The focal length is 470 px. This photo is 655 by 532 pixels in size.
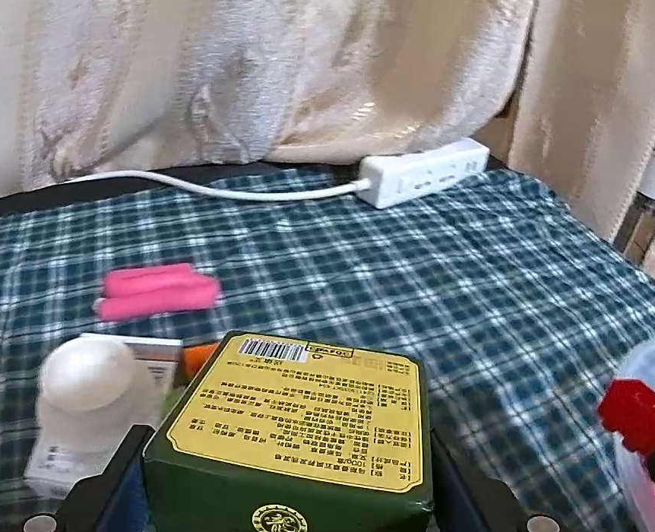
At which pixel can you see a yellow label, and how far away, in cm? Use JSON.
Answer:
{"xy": [300, 425], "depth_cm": 9.8}

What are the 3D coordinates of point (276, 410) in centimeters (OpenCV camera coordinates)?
(-1.1, 3.3, 10.2)

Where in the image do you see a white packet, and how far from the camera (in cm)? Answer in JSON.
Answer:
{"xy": [87, 376], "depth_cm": 20.0}

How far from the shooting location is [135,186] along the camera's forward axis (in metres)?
0.434

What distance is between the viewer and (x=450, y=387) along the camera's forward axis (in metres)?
0.274

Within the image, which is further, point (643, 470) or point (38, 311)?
point (38, 311)

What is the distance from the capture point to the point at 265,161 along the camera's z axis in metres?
0.487

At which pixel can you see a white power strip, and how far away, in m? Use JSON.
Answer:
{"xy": [425, 171], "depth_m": 0.465}

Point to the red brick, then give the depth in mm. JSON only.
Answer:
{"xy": [650, 414], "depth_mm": 163}

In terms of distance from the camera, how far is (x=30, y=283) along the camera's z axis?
0.303 metres

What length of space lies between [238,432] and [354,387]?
33 mm

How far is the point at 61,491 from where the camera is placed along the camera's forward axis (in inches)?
6.72

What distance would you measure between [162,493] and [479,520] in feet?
0.213

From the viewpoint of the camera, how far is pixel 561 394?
0.277 m

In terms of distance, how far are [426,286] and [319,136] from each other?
21.0 centimetres

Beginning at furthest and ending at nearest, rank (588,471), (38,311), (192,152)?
(192,152), (38,311), (588,471)

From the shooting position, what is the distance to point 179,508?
87mm

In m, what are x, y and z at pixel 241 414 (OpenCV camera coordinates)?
(-0.019, 0.033, 0.100)

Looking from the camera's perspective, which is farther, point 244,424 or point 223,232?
point 223,232

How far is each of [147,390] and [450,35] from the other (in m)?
0.399

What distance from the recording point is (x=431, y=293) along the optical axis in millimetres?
349
